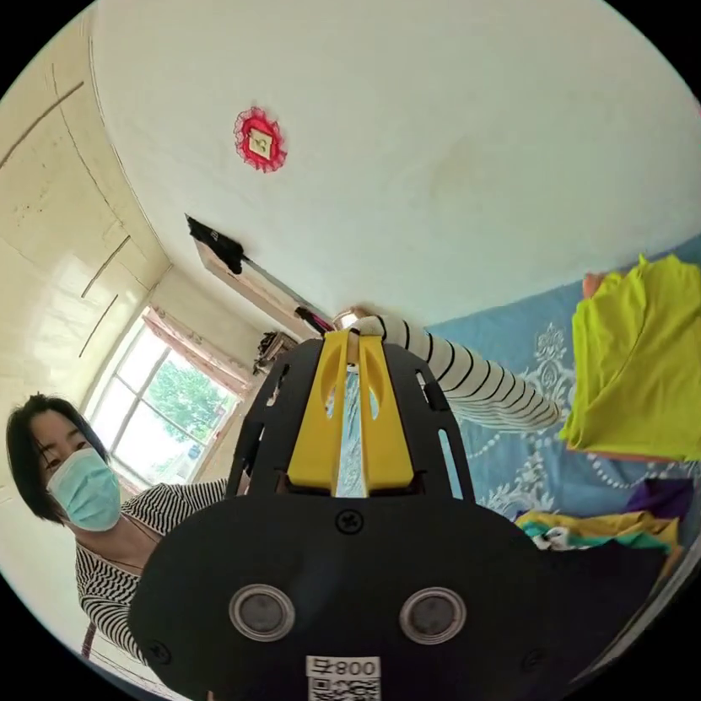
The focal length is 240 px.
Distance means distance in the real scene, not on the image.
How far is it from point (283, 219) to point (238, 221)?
0.484m

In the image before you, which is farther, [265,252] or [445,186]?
[265,252]

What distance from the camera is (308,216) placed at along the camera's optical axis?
0.999 meters

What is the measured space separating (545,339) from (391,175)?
69.1 cm

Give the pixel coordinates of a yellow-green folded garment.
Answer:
(648, 359)

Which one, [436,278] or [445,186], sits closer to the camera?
[445,186]

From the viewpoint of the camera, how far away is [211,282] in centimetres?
338.3

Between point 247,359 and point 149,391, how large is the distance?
84.39 inches

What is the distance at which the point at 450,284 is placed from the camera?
915 mm

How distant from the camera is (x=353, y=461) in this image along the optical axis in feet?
3.503

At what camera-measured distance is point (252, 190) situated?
0.988 metres

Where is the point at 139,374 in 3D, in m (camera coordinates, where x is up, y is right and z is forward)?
(-0.495, -4.099, 3.491)

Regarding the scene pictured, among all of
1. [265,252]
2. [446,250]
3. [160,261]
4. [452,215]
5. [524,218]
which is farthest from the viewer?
[160,261]

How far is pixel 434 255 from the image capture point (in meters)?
0.824

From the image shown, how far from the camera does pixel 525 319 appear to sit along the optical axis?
0.676m

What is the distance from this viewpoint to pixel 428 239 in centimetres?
77.0

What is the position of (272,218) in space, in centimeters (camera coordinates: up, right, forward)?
(72.6, -43.3, 114.7)

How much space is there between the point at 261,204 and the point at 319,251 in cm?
41.3
